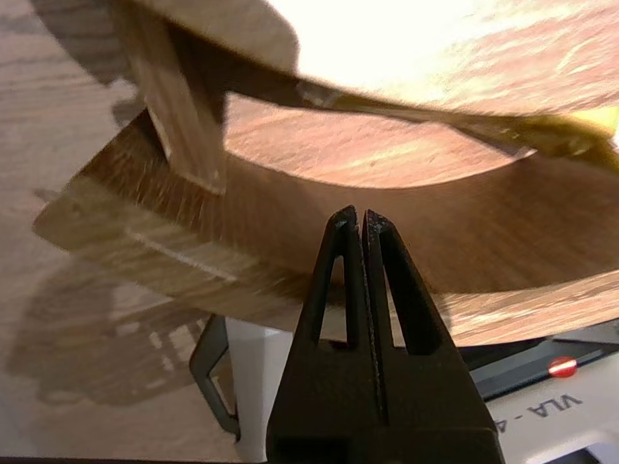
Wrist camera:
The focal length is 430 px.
In this photo, of point (54, 273) and point (247, 330), the one closer to the camera is point (247, 330).
Along the camera's viewing axis, point (181, 411) is 92.4 centimeters out.
The camera is separated from point (53, 185) by 70.9 centimeters.
The distance between the lens and point (120, 345) is 84.2 centimeters.
The depth of point (81, 85) is 66.6 centimeters.
The estimated depth of point (106, 59) from the camera is 66.0 centimeters.
Straight-line distance, point (247, 330) to point (54, 273): 42.9 centimeters.
Straight-line distance, point (81, 85) to point (181, 411): 66.5 centimeters.
